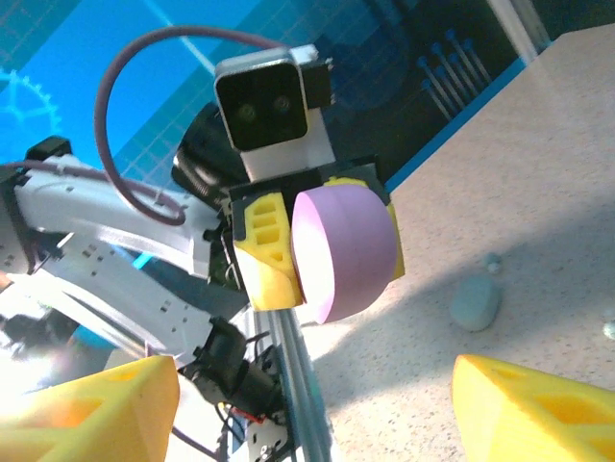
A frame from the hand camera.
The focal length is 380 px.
- Report the depth value at the pale blue earbud. Answer in a sentence.
- It's about 0.380 m away.
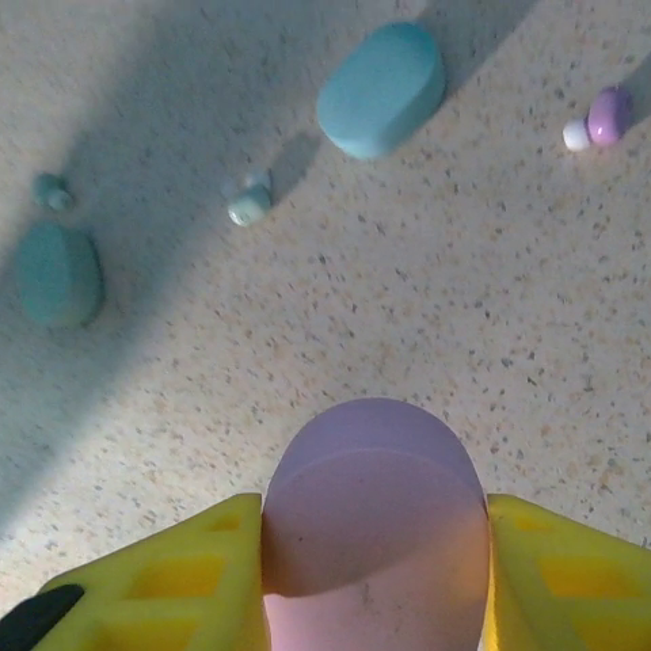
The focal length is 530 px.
- Report the depth value at the pale blue earbud. Answer in a sentence.
- It's about 0.254 m away.
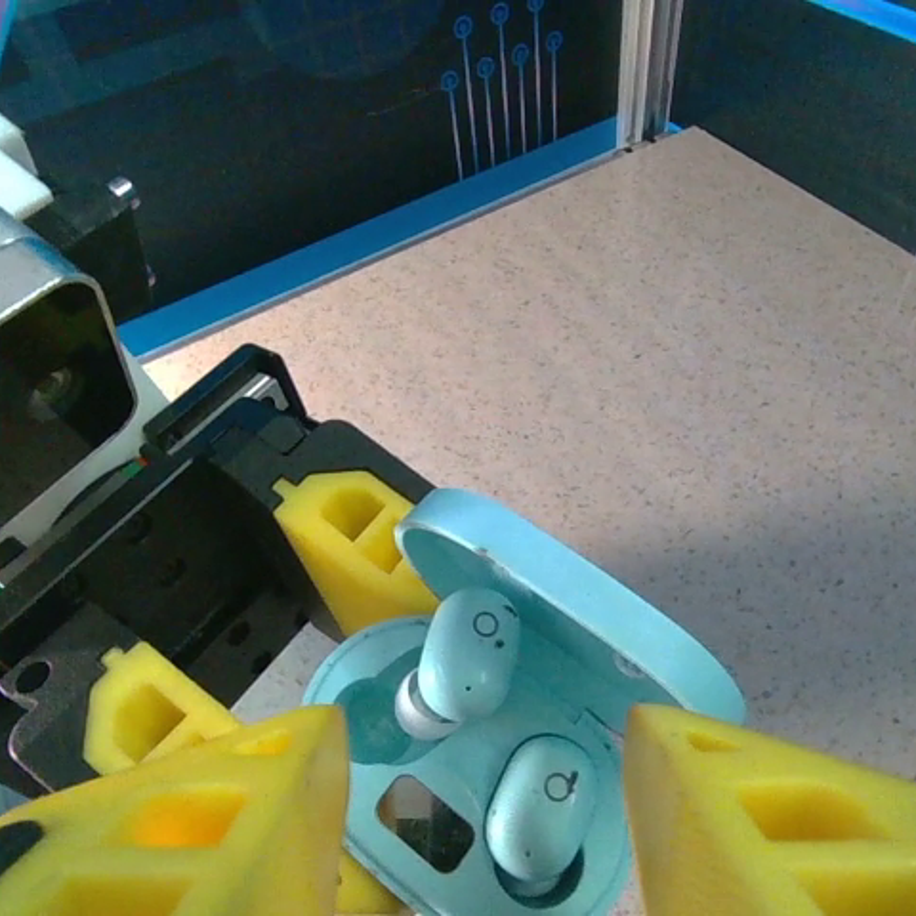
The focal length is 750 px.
- Report the depth value at the seated earbud near [539, 808]. Answer in a sentence.
- It's about 0.133 m away.
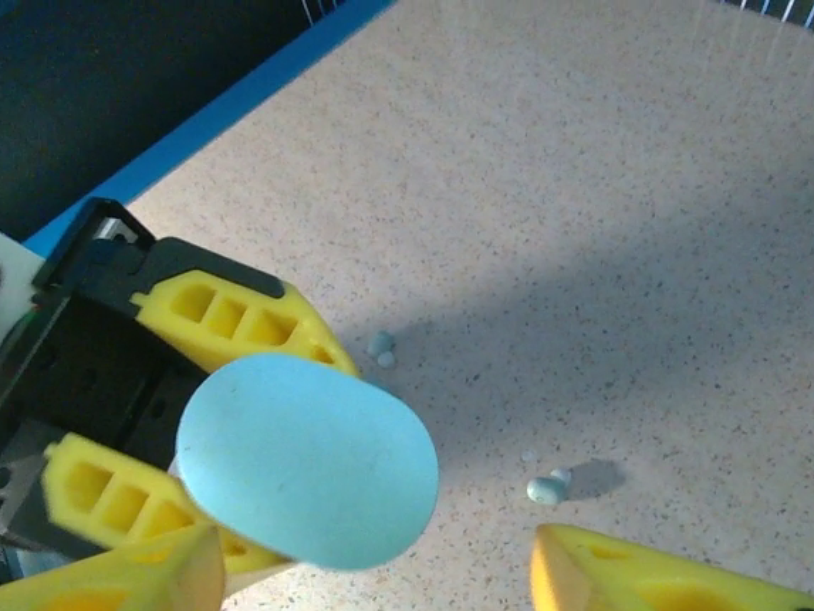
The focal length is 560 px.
- Report the depth value at the case near [306, 463]. Answer in a sentence.
- It's about 0.117 m away.
